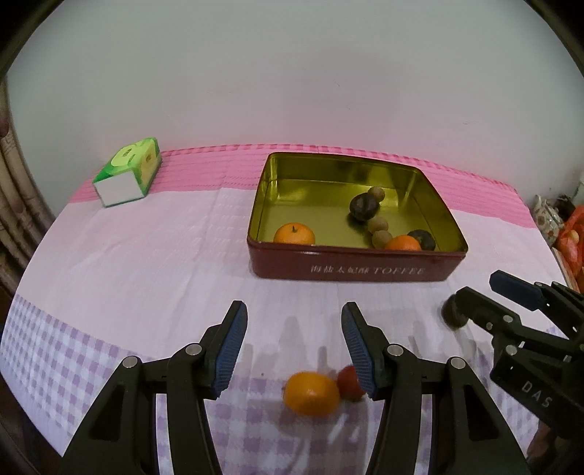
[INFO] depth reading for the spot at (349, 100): 13.6 inches.
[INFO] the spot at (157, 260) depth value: 9.0 inches.
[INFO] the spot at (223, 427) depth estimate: 5.0 inches.
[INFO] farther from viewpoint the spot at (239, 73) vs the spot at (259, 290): The spot at (239, 73).
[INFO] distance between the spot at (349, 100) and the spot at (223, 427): 19.4 inches.
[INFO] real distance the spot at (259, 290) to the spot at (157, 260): 5.1 inches.
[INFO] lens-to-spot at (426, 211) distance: 11.1 inches.
